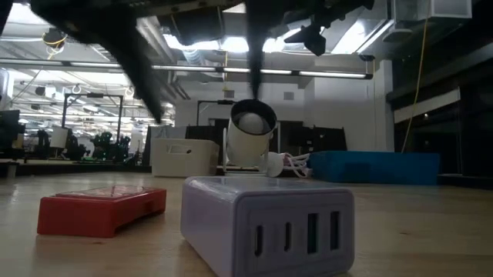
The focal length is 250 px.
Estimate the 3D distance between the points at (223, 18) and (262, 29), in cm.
9.1
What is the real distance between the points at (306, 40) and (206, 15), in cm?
39.8
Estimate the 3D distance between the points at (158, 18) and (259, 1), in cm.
12.0
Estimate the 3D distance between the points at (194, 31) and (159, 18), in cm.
3.3
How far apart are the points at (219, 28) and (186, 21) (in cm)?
3.1
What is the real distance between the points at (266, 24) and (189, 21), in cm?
10.5
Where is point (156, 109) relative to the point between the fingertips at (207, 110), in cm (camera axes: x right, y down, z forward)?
-3.3, 0.0, -0.6
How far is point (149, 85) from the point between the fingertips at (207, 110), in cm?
4.1
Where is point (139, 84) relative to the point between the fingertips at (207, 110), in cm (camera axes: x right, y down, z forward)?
-4.1, -1.5, -1.3
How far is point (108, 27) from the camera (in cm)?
15.0
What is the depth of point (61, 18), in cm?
16.7
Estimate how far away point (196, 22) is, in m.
0.232
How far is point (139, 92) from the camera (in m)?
0.162
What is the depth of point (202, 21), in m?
0.231
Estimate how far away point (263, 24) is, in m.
0.155
